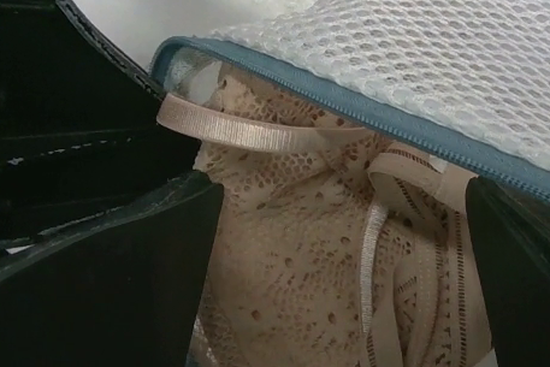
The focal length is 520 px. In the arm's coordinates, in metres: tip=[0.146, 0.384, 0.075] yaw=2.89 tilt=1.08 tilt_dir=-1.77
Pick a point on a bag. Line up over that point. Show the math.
Bag: pixel (466, 66)
Spot straight below the gripper: (340, 183)
Offset right in the image ≈ 0.032 m
Offset up in the image ≈ 0.023 m
Image right, in the arm's axes = (cos(yaw), sin(yaw)) = (cos(2.89), sin(2.89)) = (-0.969, 0.249)
Image up, in the arm's axes = (-sin(yaw), cos(yaw)) = (-0.249, -0.969)
Move = offset right · image right + offset up · image up = 0.032 · (-0.969, 0.249) + 0.023 · (-0.249, -0.969) = (-0.037, -0.014) m
Target = tip + move = (0.146, 0.384) + (-0.037, -0.014) = (0.109, 0.370) m
Length of the move = √((-0.037)² + (-0.014)²) = 0.040 m
Lined up before the move (within 0.02 m)? 0.040 ≥ 0.02, so no
